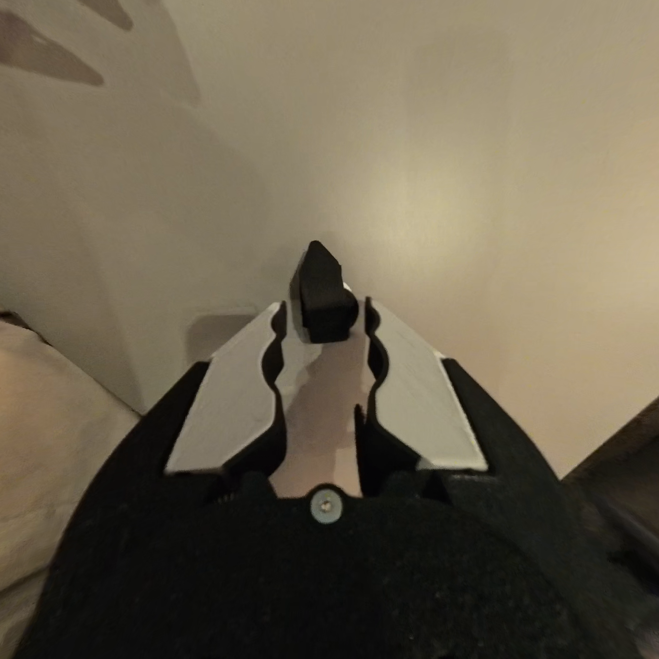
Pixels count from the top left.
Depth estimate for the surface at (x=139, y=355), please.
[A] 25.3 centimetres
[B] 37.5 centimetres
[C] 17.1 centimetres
C
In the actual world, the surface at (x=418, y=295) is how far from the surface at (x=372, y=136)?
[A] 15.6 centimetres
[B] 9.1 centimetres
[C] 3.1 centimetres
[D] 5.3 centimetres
B
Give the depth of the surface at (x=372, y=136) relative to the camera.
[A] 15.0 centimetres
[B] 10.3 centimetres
A
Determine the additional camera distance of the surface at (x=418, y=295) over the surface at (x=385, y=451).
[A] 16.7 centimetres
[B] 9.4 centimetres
B
